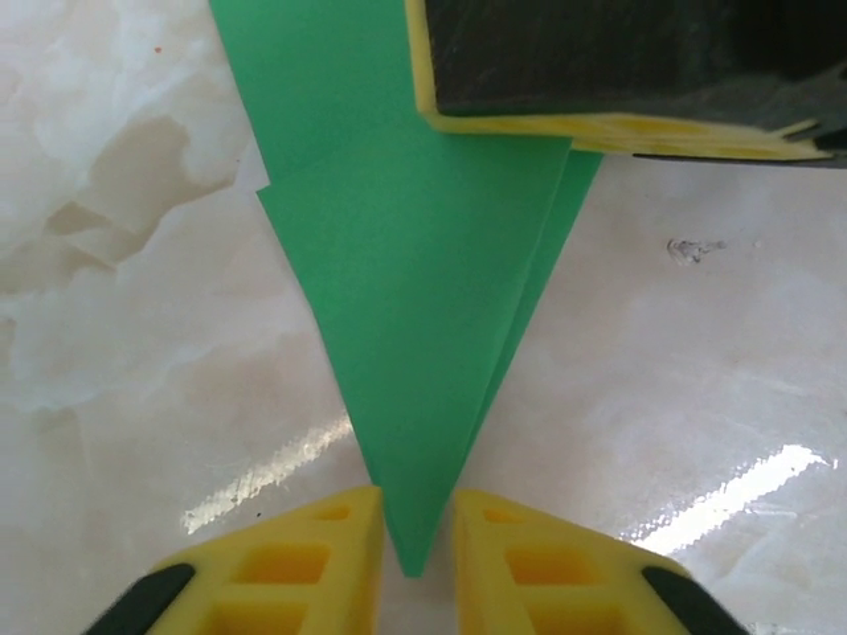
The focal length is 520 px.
In 3D, how far are the fingertips from the green sheet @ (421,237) (cm)? Round it. Just the number.
=> 6
